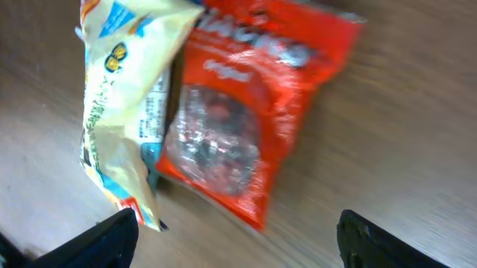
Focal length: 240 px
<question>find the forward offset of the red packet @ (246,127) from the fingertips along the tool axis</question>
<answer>8.1cm.</answer>
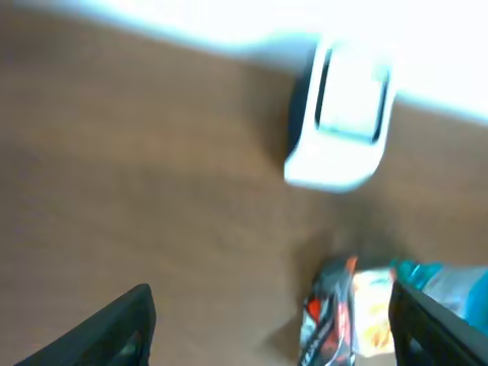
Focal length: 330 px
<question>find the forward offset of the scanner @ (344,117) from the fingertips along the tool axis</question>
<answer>24.1cm.</answer>
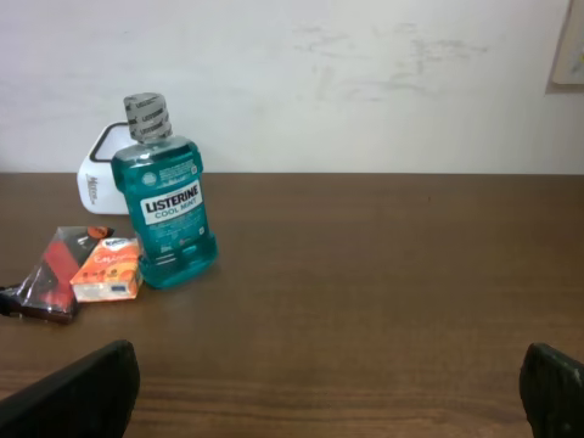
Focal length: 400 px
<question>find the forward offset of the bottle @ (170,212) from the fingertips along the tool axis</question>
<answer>25.0cm.</answer>
